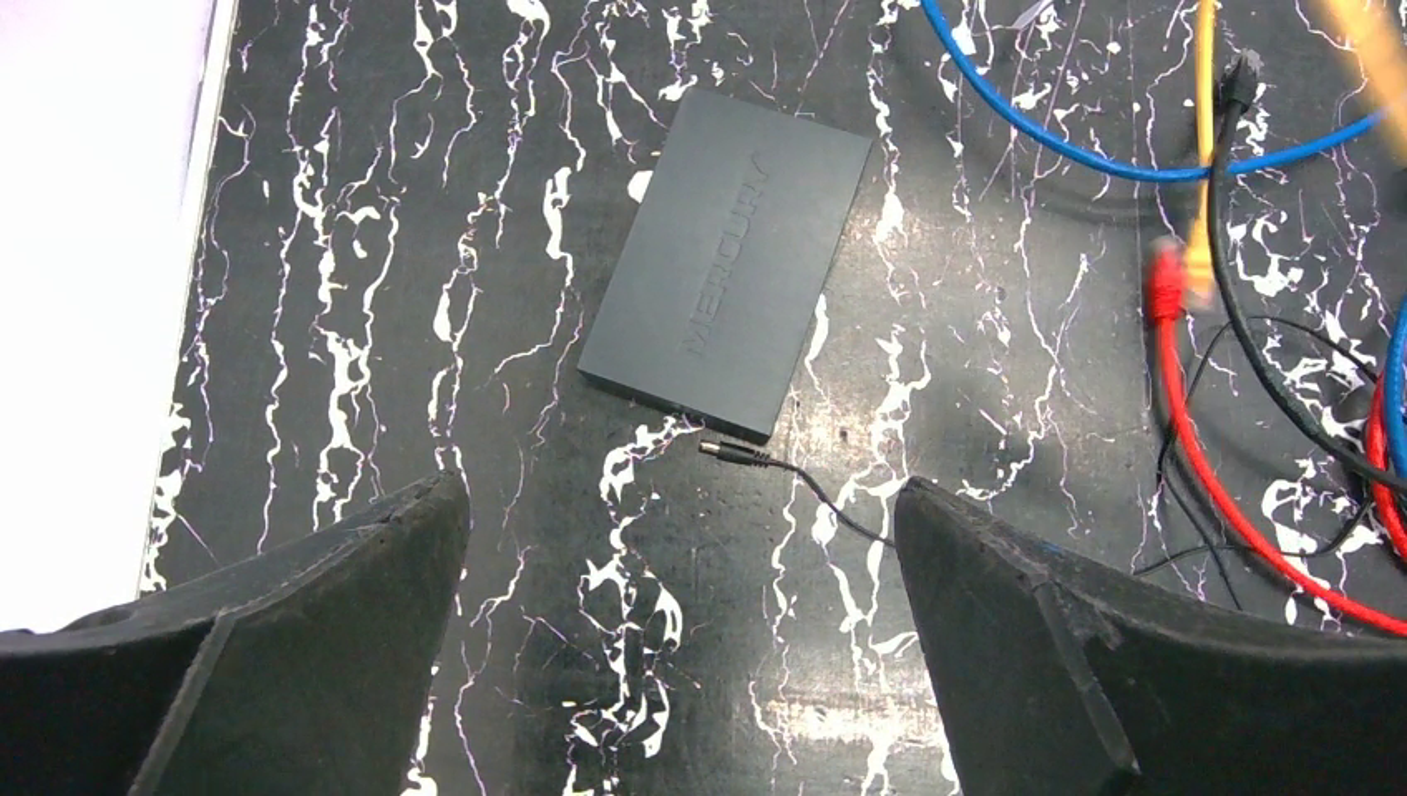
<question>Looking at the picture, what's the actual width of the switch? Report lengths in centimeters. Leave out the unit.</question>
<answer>9.8</answer>
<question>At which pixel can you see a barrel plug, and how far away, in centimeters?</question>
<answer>x=732, y=453, 35.7 centimeters</answer>
